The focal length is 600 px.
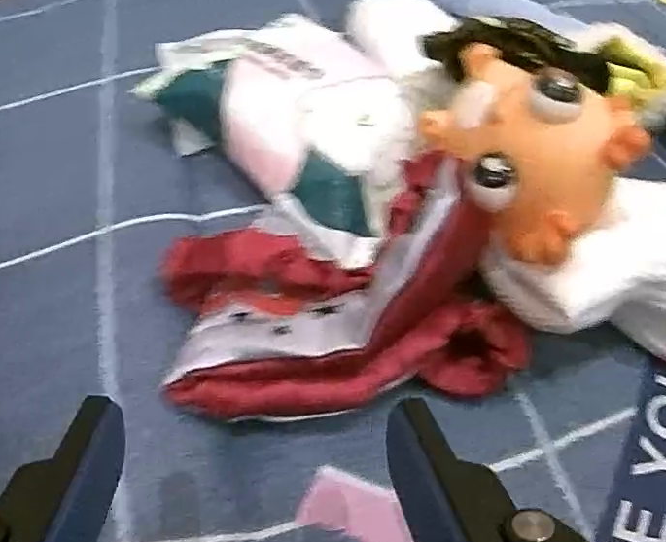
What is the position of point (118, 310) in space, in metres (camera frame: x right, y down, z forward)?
(-0.074, 0.014, 0.198)

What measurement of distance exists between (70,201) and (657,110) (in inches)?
10.25

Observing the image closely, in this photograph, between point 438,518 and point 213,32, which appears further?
point 213,32

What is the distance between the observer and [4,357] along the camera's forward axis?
186 millimetres

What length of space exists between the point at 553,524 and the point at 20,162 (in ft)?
0.886

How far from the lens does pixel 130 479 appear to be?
0.511ft

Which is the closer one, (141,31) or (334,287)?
(334,287)

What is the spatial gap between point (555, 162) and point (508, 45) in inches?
2.59

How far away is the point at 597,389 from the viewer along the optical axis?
0.180 metres

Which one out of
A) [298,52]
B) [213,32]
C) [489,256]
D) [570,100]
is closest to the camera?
[570,100]

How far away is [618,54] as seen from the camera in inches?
9.24

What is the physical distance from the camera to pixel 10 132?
0.273 m

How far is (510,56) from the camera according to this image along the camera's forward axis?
7.77 inches

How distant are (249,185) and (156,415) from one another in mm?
107

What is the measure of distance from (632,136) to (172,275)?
14.6cm

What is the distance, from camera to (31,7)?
1.199 ft

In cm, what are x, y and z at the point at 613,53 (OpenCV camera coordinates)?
(12.9, -9.5, 23.5)

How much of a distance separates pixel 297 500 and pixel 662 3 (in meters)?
0.417

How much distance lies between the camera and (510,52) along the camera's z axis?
19.6 cm

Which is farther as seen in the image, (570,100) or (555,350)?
(555,350)

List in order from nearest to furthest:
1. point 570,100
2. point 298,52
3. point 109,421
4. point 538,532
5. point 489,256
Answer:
point 538,532 → point 109,421 → point 570,100 → point 489,256 → point 298,52

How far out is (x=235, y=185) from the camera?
0.789ft

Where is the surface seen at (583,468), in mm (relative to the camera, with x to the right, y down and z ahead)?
(77, 59, 162)
